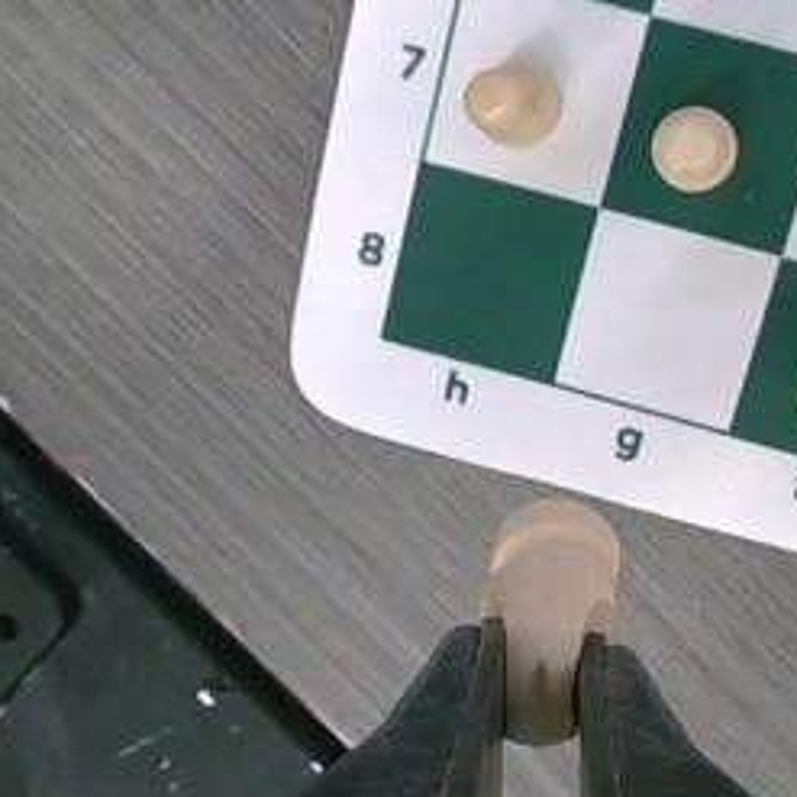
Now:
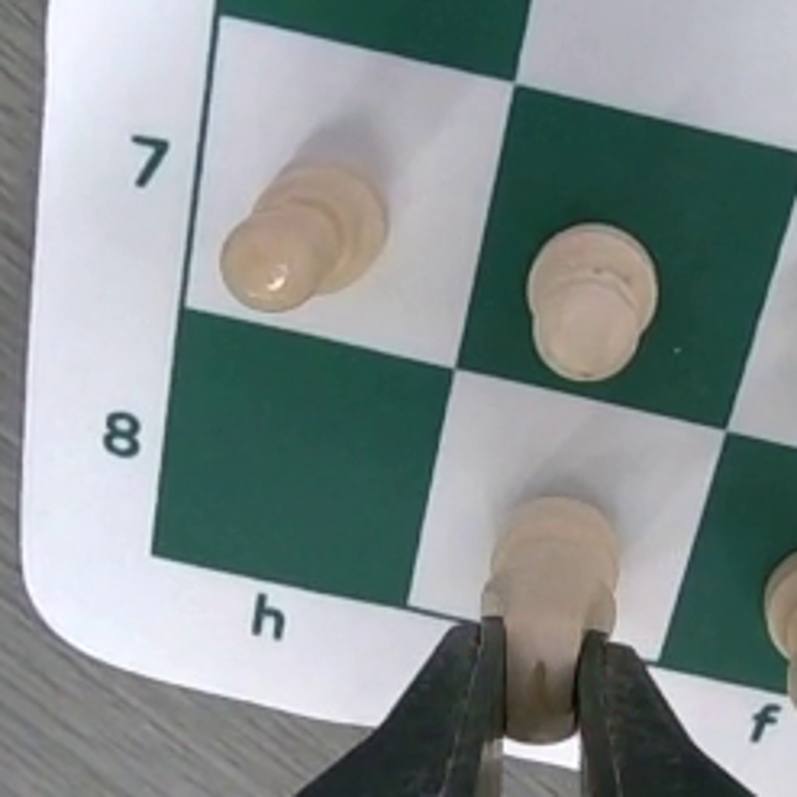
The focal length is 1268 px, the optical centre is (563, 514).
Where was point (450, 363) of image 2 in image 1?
[596, 203]
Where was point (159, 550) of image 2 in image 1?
[386, 334]
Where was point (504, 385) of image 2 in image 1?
[632, 220]
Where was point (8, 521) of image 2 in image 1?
[284, 313]
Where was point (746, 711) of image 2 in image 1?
[791, 473]
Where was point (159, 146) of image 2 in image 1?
[419, 52]
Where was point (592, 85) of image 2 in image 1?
[701, 17]
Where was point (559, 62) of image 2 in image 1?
[680, 2]
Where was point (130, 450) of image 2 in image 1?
[376, 260]
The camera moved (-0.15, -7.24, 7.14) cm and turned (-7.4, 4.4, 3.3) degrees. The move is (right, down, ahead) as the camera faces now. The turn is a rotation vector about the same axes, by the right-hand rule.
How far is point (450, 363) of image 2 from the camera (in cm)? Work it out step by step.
In image 1: (596, 203)
Lens distortion: small
With the camera's turn undone = (596, 203) rotated by (7.4, -4.4, -3.3) degrees = (474, 23)
Shift in y = 23 − 363 = -340 px
Pixels from centre = 23 − 514 = -491 px
Depth = (focal length × move down − pixels from centre × move ahead) / shift = (1268 × (-7.24) − (-491) × 7.14) / (-340) = (-9180.32 − (-3505.74)) / (-340) = -5674.58 / (-340) = 16.7 cm
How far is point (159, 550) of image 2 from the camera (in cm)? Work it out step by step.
In image 1: (386, 334)
Lens distortion: small
With the camera's turn undone = (386, 334) rotated by (7.4, -4.4, -3.3) degrees = (264, 173)
Shift in y = 173 − 550 = -377 px
Pixels from centre = 173 − 514 = -341 px
Depth = (focal length × move down − pixels from centre × move ahead) / shift = (1268 × (-7.24) − (-341) × 7.14) / (-377) = (-9180.32 − (-2434.74)) / (-377) = -6745.58 / (-377) = 17.9 cm
